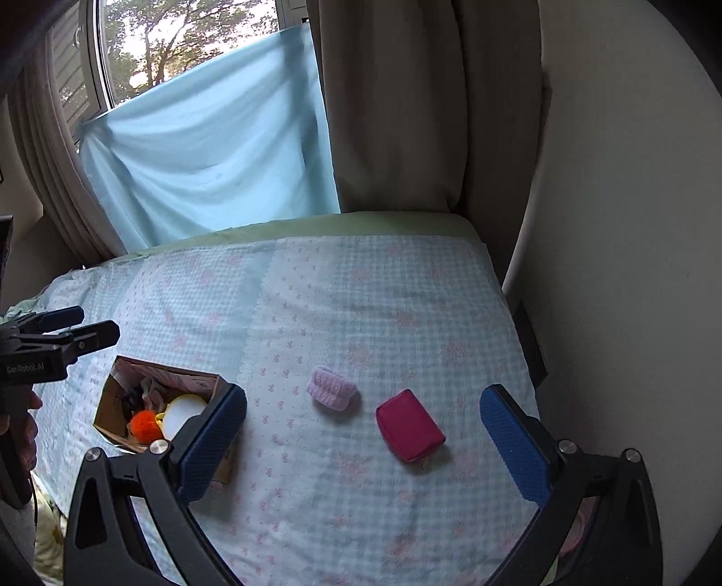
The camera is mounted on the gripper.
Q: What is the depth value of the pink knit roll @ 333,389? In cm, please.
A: 41.2 cm from the camera.
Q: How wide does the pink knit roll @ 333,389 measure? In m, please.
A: About 0.075 m.
